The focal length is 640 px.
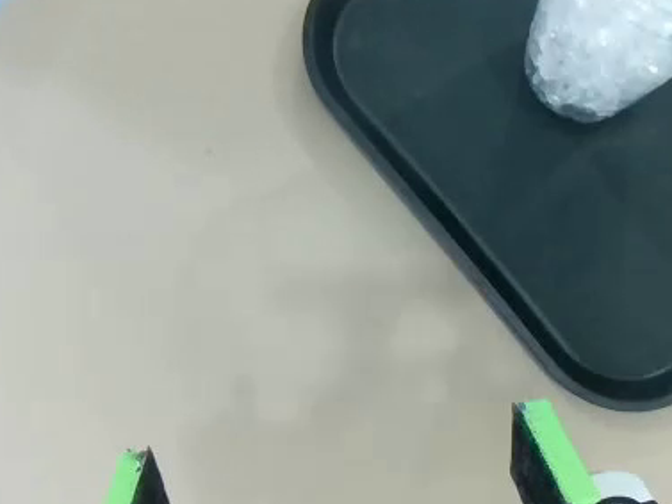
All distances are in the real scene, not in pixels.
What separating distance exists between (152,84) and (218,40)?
0.04 m

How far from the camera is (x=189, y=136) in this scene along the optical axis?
0.32 meters

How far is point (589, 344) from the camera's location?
288 mm

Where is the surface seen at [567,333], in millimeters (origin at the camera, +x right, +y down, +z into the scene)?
(110, 39, 290)

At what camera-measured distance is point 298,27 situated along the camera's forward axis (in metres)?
0.32

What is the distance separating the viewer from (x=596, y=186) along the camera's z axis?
0.30 m

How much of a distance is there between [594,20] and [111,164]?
9.43 inches

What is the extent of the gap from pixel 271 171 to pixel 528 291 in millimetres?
136

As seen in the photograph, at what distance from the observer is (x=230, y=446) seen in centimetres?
29.5

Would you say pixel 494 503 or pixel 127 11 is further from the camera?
pixel 127 11

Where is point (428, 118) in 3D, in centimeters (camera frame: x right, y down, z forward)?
(4.5, -6.5, 30.8)

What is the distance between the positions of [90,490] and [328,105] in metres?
0.23

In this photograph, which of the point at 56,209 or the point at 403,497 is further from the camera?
the point at 56,209

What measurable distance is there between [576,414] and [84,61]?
1.031ft

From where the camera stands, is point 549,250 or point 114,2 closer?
point 549,250

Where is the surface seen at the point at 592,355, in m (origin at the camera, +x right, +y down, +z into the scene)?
(0.122, 0.049, 0.287)

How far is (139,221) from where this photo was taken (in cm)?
31.2

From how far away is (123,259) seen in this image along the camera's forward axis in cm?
31.1

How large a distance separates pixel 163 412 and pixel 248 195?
115 mm

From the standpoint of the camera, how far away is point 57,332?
308 millimetres

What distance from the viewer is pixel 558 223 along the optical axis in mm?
297
